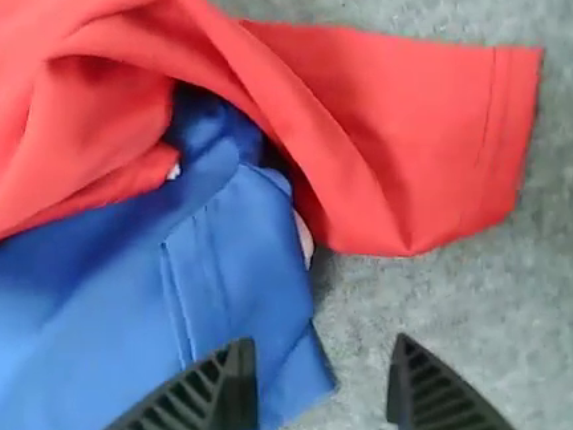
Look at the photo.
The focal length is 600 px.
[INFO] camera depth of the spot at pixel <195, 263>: 22.1 cm.
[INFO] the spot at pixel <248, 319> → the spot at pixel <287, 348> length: 3.1 cm.
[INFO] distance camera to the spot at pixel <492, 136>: 25.3 cm.
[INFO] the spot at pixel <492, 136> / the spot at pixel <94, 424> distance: 19.6 cm.
